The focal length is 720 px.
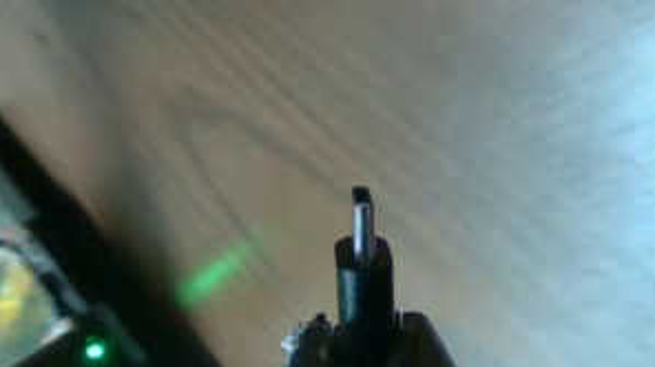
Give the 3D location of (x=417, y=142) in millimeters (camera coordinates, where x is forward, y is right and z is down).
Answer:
(163, 20, -9)

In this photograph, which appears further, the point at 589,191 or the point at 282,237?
the point at 282,237

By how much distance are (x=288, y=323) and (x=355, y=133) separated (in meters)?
0.11

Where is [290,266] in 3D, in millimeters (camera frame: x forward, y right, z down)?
(246, -12, 27)

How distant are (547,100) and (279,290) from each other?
0.15 m

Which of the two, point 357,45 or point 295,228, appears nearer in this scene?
point 357,45

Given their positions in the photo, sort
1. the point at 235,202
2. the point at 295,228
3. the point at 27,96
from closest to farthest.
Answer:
the point at 295,228 < the point at 235,202 < the point at 27,96

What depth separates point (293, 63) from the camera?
0.609 feet

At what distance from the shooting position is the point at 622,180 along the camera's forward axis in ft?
0.41

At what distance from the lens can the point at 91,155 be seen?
363 mm

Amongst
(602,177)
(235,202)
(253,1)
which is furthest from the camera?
(235,202)

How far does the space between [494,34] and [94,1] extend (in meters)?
0.19

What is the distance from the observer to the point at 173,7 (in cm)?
22.1

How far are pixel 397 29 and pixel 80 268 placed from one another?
1.039 feet

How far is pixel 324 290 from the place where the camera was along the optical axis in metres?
0.23

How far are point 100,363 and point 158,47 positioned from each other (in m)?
0.20

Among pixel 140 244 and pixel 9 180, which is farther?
pixel 9 180

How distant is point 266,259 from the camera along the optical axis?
25.8 cm

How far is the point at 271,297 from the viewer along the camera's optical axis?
0.895ft

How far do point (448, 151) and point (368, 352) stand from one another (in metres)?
0.08

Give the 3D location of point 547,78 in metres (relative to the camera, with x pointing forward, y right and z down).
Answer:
(0.126, 0.039, -0.019)

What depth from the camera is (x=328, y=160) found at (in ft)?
0.64

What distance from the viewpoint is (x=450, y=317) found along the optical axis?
18.7 cm
